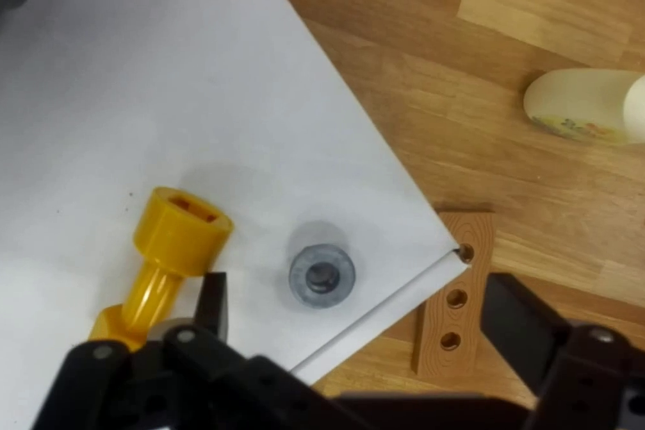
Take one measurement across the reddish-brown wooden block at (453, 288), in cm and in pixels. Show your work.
Real size ≈ 12.0 cm
Edges: (439, 382), (466, 211)
Apparent size = √((466 - 439)² + (382 - 211)²) = 173 px
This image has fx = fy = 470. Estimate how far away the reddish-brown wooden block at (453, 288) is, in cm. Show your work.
Depth = focal length × real size / apparent size = 470 × 12.0 / 173 = 32.6 cm
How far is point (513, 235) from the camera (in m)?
0.308
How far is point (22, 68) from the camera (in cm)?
15.4
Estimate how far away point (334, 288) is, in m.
0.181
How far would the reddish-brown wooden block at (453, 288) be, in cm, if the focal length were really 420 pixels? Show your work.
Depth = focal length × real size / apparent size = 420 × 12.0 / 173 = 29.1 cm
